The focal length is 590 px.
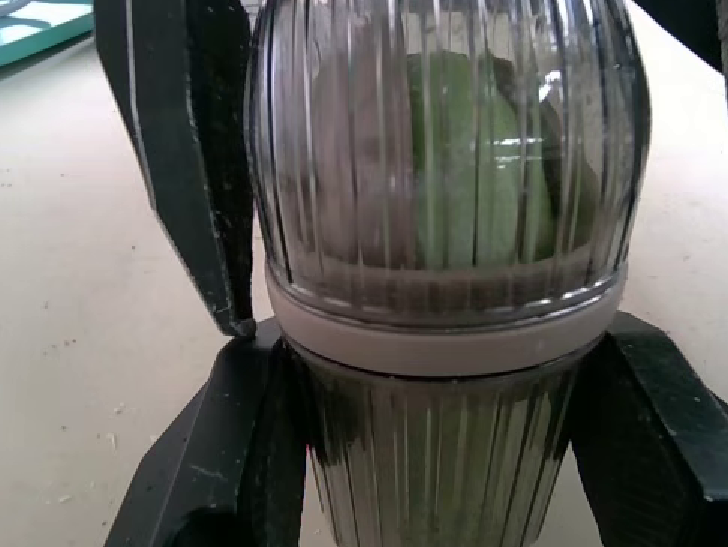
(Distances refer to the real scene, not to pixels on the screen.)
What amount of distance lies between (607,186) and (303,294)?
34mm

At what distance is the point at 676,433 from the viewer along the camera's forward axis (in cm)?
6.0

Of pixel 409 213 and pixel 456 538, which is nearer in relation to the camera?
pixel 409 213

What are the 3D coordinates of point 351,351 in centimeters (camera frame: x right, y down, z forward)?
(-0.1, 0.9, 6.5)

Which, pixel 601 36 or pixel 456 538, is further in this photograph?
pixel 456 538

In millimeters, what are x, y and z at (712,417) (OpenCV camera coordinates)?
(37, 15, 61)

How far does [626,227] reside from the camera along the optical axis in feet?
0.215

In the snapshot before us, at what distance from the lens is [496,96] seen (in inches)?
2.25

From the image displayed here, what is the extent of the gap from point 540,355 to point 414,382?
14 millimetres

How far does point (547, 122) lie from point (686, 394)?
0.110ft

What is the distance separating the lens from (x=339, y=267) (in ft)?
0.203

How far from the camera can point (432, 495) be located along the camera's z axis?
7.8 centimetres

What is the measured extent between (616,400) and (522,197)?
3.0cm

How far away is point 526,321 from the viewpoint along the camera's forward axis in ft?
0.204

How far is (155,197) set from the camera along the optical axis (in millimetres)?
71

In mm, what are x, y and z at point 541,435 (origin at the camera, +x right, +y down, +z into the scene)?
(23, 21, 76)

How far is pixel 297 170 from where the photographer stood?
60 mm

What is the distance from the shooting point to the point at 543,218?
0.059 metres

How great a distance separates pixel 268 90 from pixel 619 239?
41mm

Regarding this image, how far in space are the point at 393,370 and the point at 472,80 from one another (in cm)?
3.1
